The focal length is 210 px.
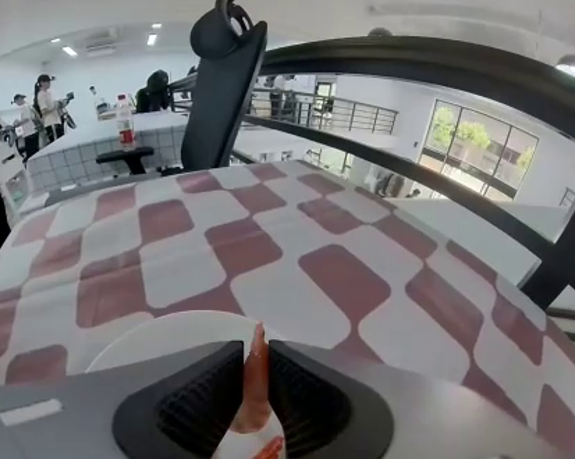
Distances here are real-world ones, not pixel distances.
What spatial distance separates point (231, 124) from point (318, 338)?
47.7cm

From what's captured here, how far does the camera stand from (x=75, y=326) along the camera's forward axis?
0.106m

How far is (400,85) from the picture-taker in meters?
5.467

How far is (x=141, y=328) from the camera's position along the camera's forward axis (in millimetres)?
110

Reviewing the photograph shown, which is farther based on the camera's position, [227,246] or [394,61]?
[394,61]

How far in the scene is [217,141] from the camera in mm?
494

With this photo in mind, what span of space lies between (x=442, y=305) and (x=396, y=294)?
51 mm

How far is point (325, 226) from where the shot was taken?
0.265 m

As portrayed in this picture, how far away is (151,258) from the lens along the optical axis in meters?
0.180

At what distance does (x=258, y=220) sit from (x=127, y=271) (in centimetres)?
15.7

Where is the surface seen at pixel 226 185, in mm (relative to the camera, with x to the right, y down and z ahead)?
(-99, -72, 329)

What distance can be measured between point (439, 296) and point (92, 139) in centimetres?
110.2

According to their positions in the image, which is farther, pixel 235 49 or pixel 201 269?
pixel 235 49

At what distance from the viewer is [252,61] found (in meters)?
0.371

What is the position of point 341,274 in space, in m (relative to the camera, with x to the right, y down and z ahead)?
(0.052, 0.043, 0.198)

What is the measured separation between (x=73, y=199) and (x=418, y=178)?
610 millimetres

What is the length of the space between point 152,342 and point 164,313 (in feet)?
0.096

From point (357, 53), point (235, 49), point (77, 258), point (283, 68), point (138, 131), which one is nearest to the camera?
point (77, 258)

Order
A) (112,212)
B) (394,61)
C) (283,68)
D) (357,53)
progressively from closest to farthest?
(112,212) → (394,61) → (357,53) → (283,68)

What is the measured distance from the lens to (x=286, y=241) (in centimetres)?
22.9

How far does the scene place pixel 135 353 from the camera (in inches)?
3.99

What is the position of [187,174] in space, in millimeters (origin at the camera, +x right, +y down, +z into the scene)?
(-179, -102, 348)

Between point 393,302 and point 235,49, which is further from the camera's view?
point 235,49
